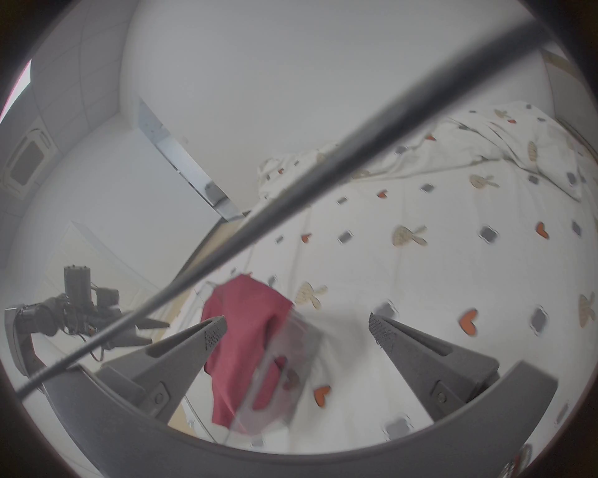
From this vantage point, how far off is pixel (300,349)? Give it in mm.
242 millimeters
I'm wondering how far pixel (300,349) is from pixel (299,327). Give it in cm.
3.8 centimeters
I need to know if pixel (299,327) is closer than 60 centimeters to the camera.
yep
